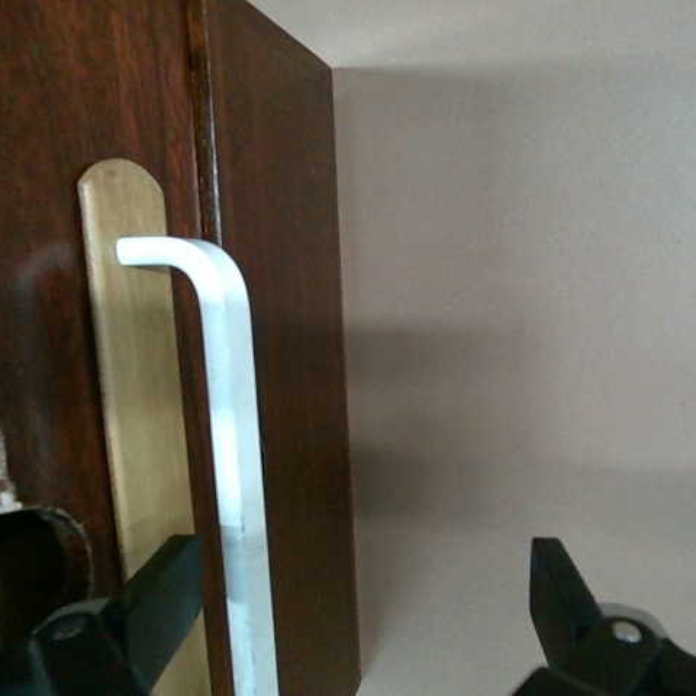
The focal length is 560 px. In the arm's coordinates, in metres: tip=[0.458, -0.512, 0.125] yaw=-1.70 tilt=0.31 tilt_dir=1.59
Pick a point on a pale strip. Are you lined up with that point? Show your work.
Pale strip: pixel (137, 377)
Spot straight below the gripper: (459, 438)
Offset right in the picture ≈ -0.060 m
Offset up in the picture ≈ 0.057 m
Picture right, in the arm's axes = (cos(yaw), sin(yaw)) = (cos(-1.70), sin(-1.70)) = (-0.129, -0.992)
Picture up, in the arm's axes = (-sin(yaw), cos(yaw)) = (0.992, -0.129)
Move = offset right × picture right + offset up × picture up = -0.060 × (-0.129, -0.992) + 0.057 × (0.992, -0.129) = (0.064, 0.052) m
Goal = tip + move = (0.458, -0.512) + (0.064, 0.052) = (0.522, -0.460) m
Distance to move = √(0.064² + 0.052²) = 0.082 m
Lined up (within 0.02 m)? 0.082 ≥ 0.02, so no
